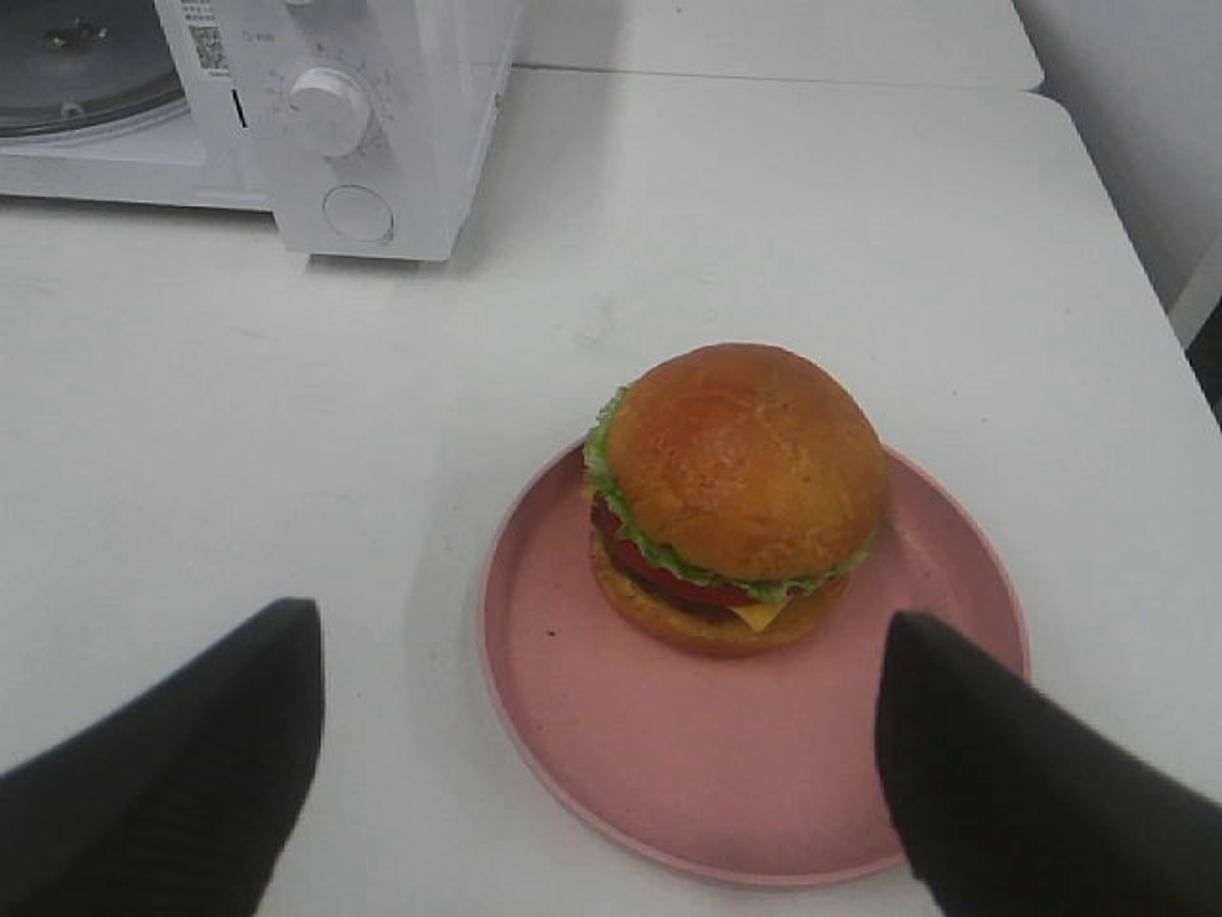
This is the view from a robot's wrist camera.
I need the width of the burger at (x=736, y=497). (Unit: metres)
about 0.111 m
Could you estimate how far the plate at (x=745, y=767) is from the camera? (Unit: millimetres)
about 345 mm
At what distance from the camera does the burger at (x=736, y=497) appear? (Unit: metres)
about 0.331 m
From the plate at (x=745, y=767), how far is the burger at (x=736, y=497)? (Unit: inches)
about 3.9 in
